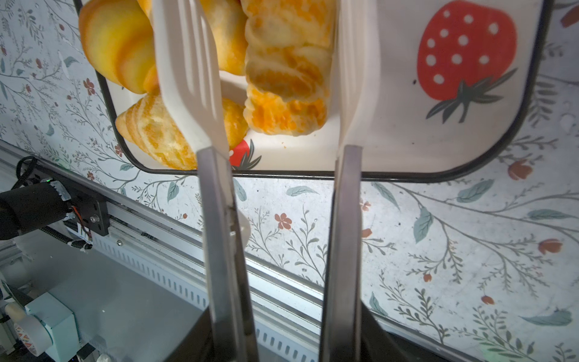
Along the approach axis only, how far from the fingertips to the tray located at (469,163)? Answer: about 5.3 centimeters
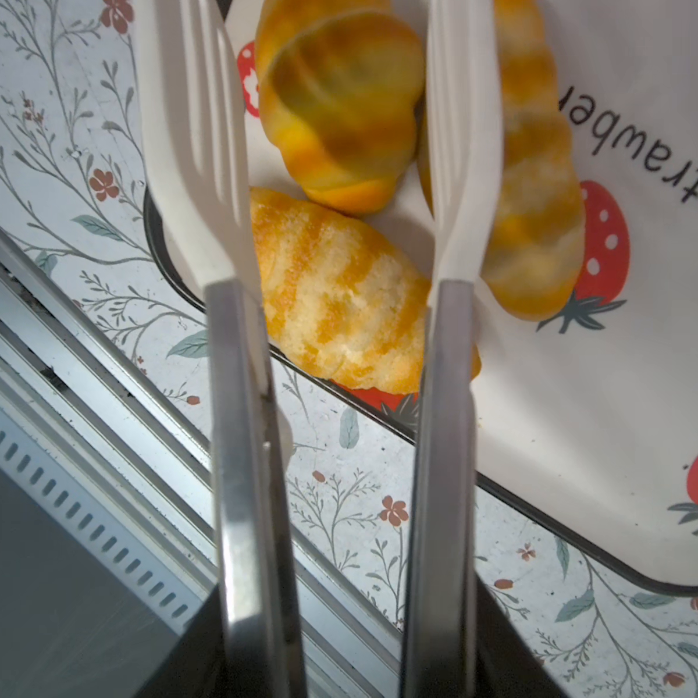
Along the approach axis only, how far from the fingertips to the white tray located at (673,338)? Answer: about 10.4 centimeters
